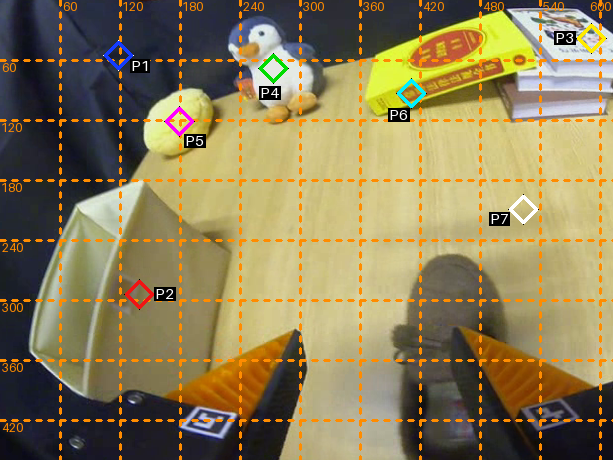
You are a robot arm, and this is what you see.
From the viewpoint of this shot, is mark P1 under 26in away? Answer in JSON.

{"result": false}

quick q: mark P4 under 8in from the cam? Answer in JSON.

{"result": false}

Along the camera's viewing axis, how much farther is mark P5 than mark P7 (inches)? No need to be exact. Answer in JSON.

{"result_in": 12}

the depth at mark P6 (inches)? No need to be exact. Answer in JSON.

{"result_in": 17}

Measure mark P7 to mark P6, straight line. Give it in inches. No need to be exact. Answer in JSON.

{"result_in": 10}

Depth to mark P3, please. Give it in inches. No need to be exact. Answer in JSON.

{"result_in": 11}

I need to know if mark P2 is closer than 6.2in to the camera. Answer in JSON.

{"result": false}

